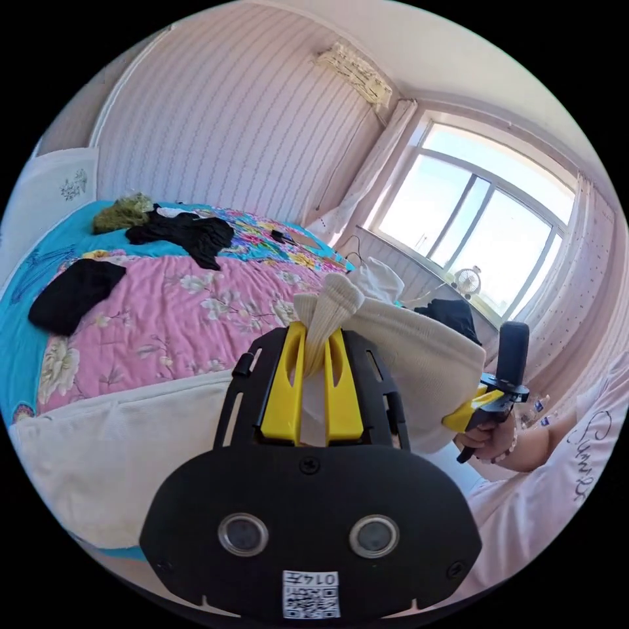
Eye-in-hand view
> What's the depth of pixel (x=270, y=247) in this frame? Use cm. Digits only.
103.7
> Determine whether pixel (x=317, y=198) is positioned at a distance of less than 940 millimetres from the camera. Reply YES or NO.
NO
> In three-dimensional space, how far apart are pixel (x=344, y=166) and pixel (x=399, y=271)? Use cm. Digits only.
137.4
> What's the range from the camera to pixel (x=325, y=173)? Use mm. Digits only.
1646
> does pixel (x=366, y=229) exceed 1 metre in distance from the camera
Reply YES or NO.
YES
